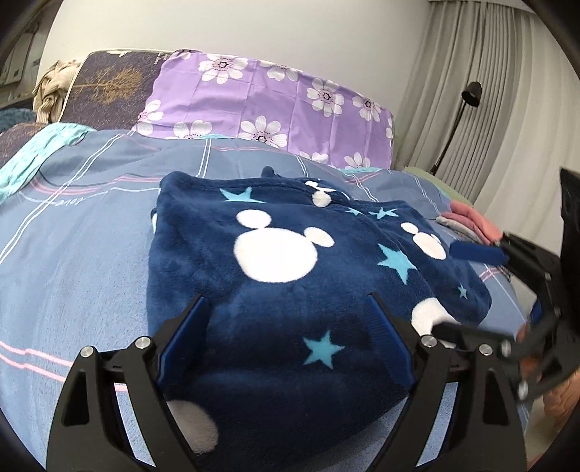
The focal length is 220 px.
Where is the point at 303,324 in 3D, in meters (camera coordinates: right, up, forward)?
(0.009, -0.051, 0.126)

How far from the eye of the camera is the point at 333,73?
3.647 feet

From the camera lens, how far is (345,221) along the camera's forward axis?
9.62 inches

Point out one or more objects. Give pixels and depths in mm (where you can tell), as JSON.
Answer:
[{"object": "dark patterned pillow", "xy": [108, 90]}, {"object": "black lamp", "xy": [471, 94]}, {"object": "navy fleece garment", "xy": [290, 276], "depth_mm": 154}, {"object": "purple flowered pillow", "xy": [268, 105], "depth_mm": 969}]

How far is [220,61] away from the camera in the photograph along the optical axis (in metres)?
0.846

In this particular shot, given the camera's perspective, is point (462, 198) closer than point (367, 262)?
No

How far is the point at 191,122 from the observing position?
2.733ft

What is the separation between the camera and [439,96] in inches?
43.13

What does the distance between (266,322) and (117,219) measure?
0.238m

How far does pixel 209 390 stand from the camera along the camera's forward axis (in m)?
0.085

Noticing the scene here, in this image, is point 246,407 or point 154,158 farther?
point 154,158

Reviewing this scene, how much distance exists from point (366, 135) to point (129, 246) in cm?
136.9

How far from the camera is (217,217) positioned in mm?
183

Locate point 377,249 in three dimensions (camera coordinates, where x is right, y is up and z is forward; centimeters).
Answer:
(9.1, -1.2, 21.3)

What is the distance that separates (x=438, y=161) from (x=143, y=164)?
1.622 metres

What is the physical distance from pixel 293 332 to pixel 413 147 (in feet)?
5.761

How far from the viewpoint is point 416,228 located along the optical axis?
0.307 meters
